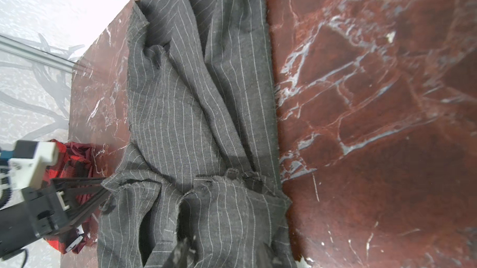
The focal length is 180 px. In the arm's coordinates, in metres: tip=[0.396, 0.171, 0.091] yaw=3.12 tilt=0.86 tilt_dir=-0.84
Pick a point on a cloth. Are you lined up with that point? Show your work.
Cloth: at (214, 211)
Where the gripper would land, going straight down: (254, 229)
Gap right in the picture ≈ -0.040 m
Gap up in the picture ≈ 0.007 m
Picture right, in the arm's axes = (cos(yaw), sin(yaw)) = (cos(3.12), sin(3.12)) = (-1.000, 0.022)
Picture up, in the arm's axes = (-sin(yaw), cos(yaw)) = (-0.022, -1.000)
Move = gap right · picture right + gap up · picture up = -0.040 · (-1.000, 0.022) + 0.007 · (-0.022, -1.000) = (0.040, -0.008) m
New position = tip + move = (0.396, 0.171) + (0.040, -0.008) = (0.436, 0.163) m
Length of the move = √(0.040² + (-0.008)²) = 0.041 m
Lined up (within 0.02 m)? 0.041 ≥ 0.02, so no
